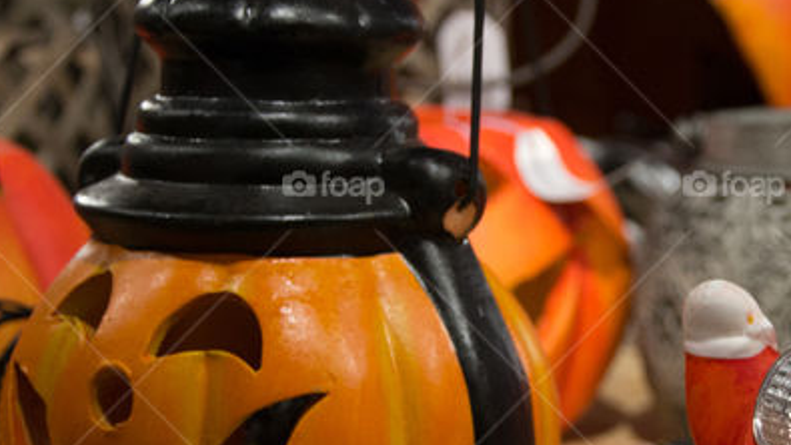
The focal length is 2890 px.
Prompt: I'd like to know the distance between the pumpkin bucket with handle @ (279, 369) and the grey metal pot @ (759, 213). I need it in meters.
Response: It comes to 0.281 meters.

Prompt: What's the range from the camera to the black lantern lid in meters?
Response: Its depth is about 0.798 meters.

Prompt: Camera distance of the pumpkin bucket with handle @ (279, 369) in meters?
Response: Roughly 0.780 meters.

